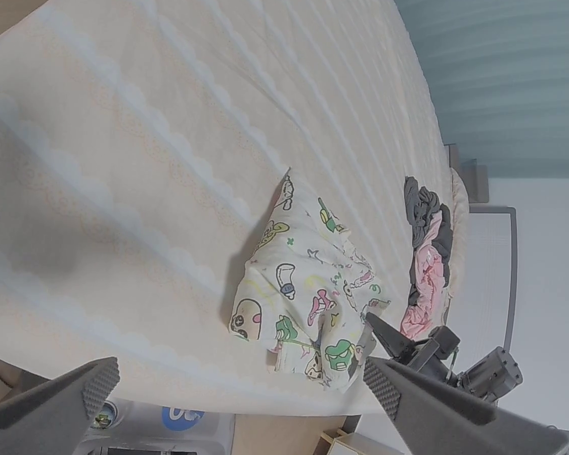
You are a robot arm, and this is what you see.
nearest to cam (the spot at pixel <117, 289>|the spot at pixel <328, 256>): the spot at pixel <117, 289>
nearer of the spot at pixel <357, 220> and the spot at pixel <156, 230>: the spot at pixel <156, 230>
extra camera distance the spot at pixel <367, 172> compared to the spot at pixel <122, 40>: 34.1 cm
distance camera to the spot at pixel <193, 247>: 21.4 cm
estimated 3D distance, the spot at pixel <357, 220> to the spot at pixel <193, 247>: 32.6 cm
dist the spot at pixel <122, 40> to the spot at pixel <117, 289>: 19.9 cm
